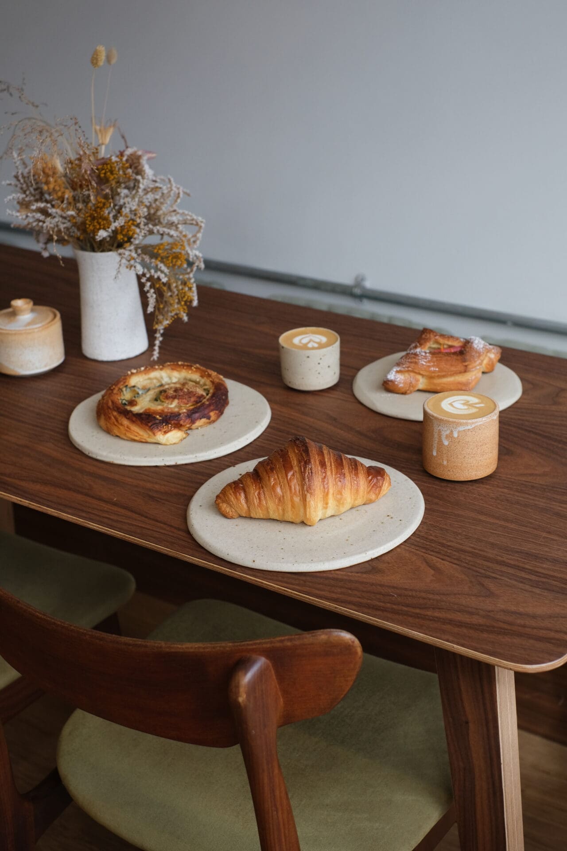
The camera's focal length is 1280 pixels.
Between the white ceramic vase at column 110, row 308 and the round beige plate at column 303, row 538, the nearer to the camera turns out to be the round beige plate.
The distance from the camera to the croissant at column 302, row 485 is 1.18 m.
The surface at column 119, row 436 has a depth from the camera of 1.35 m.
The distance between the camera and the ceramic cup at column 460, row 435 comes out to 1.22 m.
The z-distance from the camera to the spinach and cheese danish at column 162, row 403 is 1.38 m.
